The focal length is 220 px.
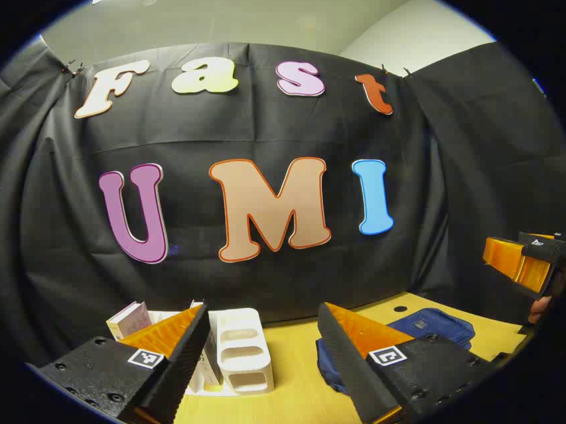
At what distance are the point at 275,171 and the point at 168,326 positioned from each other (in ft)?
2.041

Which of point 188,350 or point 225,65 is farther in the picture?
point 225,65

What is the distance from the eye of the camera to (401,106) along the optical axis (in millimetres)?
776

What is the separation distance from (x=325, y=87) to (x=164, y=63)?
74.5cm

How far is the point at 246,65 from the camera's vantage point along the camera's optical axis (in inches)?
26.38

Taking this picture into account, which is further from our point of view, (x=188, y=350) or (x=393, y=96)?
(x=393, y=96)

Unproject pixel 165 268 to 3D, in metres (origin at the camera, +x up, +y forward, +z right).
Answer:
(-0.206, 0.577, -0.368)

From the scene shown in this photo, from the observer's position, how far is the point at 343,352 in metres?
0.082

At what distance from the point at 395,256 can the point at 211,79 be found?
3.575ft

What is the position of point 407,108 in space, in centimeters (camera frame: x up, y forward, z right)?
(55.4, 78.1, 61.1)

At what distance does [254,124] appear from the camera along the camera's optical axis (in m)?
0.670

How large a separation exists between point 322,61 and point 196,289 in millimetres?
1156

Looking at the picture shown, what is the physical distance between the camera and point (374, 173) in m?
0.732

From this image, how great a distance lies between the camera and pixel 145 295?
56.4 cm

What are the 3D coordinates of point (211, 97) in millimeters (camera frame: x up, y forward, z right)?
(493, 656, -257)

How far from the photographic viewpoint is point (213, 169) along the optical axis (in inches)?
23.95

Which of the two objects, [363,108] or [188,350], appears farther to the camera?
[363,108]

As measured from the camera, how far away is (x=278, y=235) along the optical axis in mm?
652

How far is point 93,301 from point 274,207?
0.778m

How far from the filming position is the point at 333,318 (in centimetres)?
12.0
